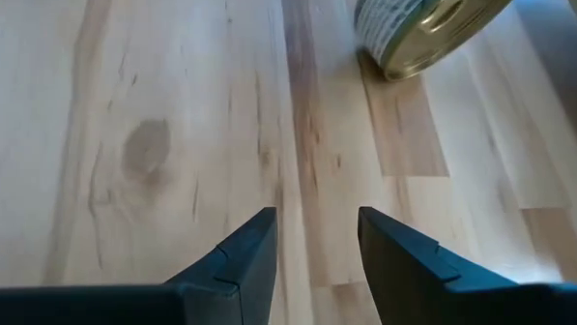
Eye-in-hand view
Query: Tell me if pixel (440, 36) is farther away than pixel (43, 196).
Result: Yes
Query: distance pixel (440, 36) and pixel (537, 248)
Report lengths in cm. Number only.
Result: 12.7
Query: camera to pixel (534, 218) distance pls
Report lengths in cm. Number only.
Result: 17.8
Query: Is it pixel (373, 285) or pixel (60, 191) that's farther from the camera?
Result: pixel (60, 191)
